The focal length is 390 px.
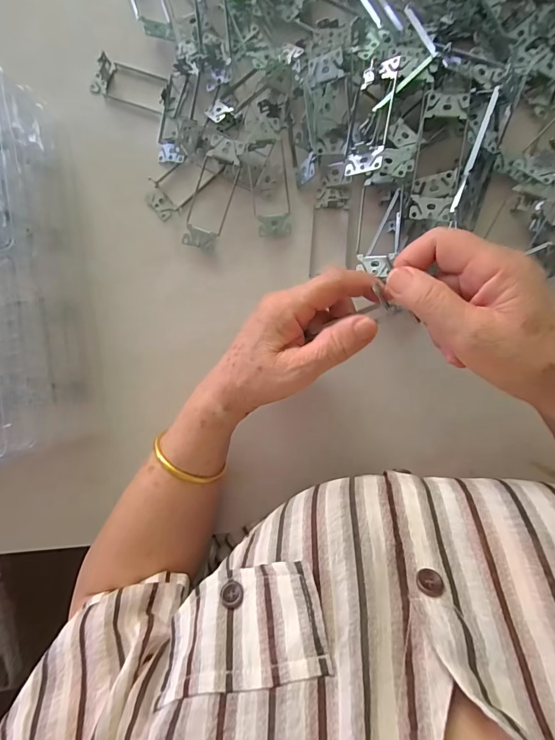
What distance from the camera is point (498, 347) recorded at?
0.222 meters

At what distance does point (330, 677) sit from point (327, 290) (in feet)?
0.690

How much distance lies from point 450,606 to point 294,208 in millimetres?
324

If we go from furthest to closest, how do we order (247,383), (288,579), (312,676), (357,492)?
1. (247,383)
2. (357,492)
3. (288,579)
4. (312,676)

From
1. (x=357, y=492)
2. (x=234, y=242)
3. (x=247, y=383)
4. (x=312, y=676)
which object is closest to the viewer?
(x=312, y=676)

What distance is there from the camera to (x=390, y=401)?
0.382m

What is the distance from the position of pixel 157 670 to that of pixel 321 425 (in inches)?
8.69

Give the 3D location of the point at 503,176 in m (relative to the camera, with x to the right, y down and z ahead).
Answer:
(0.206, -0.178, 0.346)

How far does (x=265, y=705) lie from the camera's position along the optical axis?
0.186m

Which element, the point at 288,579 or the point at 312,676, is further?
the point at 288,579

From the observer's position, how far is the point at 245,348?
0.282 m

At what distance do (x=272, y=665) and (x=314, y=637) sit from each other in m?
0.023

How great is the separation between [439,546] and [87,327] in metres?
0.363

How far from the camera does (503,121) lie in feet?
1.071

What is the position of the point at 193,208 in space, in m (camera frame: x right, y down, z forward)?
(-0.085, -0.163, 0.370)

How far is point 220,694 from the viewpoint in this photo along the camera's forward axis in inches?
7.57

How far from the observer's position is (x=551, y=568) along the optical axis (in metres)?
0.206

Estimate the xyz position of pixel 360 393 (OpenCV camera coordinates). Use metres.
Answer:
(0.079, 0.019, 0.384)

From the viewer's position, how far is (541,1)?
0.319m

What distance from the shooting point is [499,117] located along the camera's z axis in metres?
0.326

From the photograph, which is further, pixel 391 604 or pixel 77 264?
pixel 77 264

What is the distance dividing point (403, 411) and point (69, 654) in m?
0.312

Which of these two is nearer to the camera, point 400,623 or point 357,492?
point 400,623
